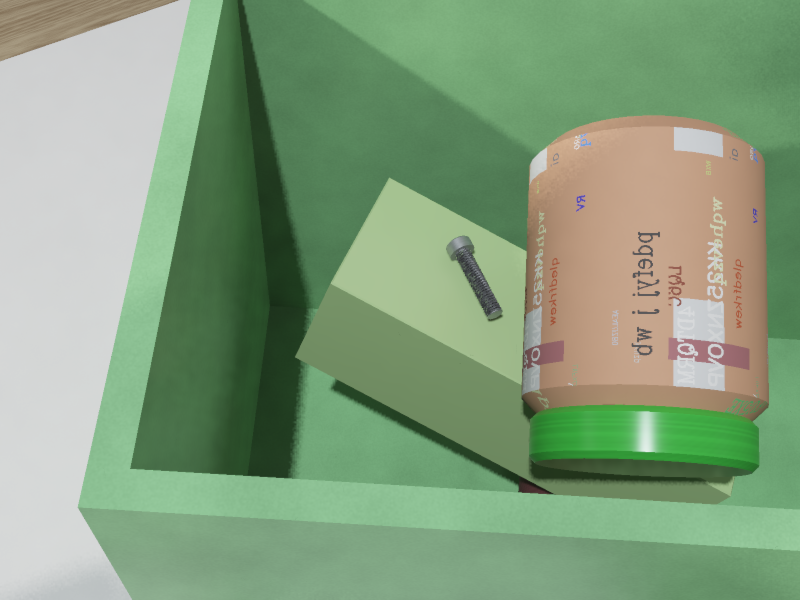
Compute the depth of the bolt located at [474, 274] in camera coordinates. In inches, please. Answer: About 14.0 inches
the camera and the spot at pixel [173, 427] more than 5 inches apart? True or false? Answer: True
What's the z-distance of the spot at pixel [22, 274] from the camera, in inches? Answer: About 20.6 inches
